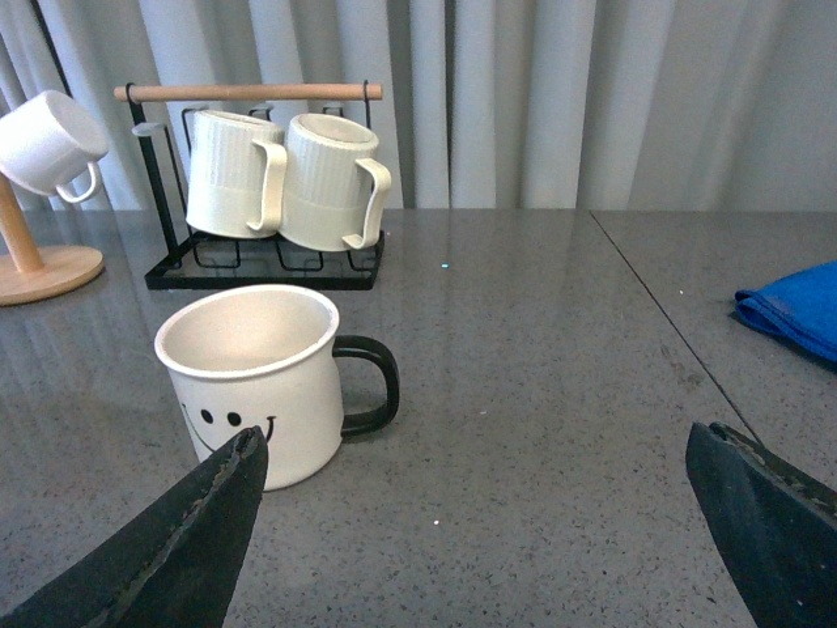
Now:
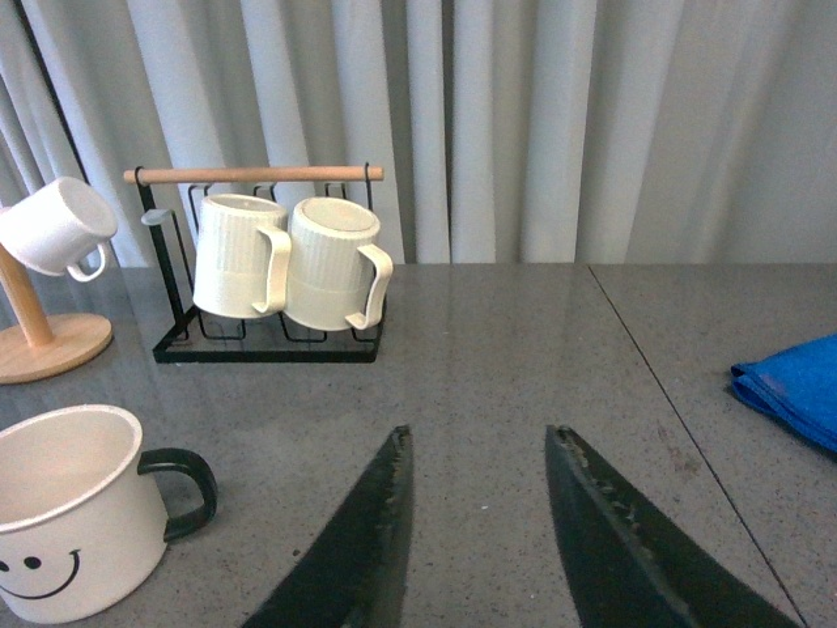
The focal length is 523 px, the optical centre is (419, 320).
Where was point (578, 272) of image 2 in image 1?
[579, 216]
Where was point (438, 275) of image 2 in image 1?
[437, 218]
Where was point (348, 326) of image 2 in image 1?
[345, 247]
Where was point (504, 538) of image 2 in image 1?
[503, 438]
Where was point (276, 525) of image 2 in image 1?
hidden
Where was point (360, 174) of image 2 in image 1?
[358, 92]
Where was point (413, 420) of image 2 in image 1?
[411, 338]
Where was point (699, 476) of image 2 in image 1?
[702, 388]
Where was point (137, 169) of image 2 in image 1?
[128, 85]
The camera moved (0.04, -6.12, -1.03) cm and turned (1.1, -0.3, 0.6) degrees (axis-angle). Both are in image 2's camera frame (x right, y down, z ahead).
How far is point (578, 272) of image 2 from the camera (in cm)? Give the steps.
Same point in image 1: (579, 216)
Lens distortion: small
Corrected for the turn = (579, 216) rotated by (-1.1, 0.3, -0.6) degrees = (580, 225)
Shift in y = 225 - 272 = -47 px
Pixels from centre = 225 - 320 = -95 px
Depth = (focal length × move down - pixels from centre × move ahead) / shift = (523 × (-6.12) - (-95) × (-1.03)) / (-47) = (-3200.76 - 97.85) / (-47) = -3298.61 / (-47) = 70.2 cm
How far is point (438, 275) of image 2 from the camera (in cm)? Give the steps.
Same point in image 1: (437, 218)
Lens distortion: small
Corrected for the turn = (437, 218) rotated by (-1.1, 0.3, -0.6) degrees = (439, 228)
Shift in y = 228 - 275 = -47 px
Pixels from centre = 228 - 320 = -92 px
Depth = (focal length × move down - pixels from centre × move ahead) / shift = (523 × (-6.12) - (-92) × (-1.03)) / (-47) = (-3200.76 - 94.76) / (-47) = -3295.52 / (-47) = 70.1 cm
